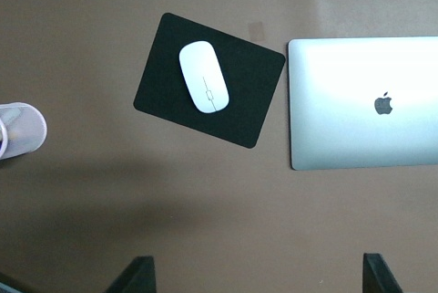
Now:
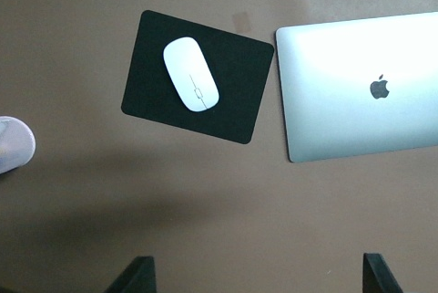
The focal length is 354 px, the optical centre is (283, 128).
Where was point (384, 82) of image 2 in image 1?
[388, 99]
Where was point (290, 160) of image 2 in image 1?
[292, 167]
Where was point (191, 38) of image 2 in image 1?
[207, 43]
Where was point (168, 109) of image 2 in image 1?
[178, 109]
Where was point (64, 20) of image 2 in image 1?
[87, 16]
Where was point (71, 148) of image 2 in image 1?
[81, 139]
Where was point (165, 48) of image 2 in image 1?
[181, 50]
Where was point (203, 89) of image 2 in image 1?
[214, 92]
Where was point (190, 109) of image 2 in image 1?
[200, 110]
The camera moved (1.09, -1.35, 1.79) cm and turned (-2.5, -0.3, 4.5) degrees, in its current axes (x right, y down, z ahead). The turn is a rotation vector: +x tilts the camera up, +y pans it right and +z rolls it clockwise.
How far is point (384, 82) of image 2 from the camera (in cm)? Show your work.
In image 1: (388, 99)
Lens distortion: small
With the camera's turn undone = (388, 99) rotated by (2.5, 0.3, -4.5) degrees = (387, 75)
Shift in y = 75 - 82 = -7 px, too small to triangulate
Estimated depth ~ 55.4 cm
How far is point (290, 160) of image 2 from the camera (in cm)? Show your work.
In image 1: (292, 167)
Lens distortion: small
With the camera's turn undone = (292, 167) rotated by (2.5, 0.3, -4.5) degrees = (296, 151)
Shift in y = 151 - 160 = -9 px, too small to triangulate
Estimated depth ~ 56.9 cm
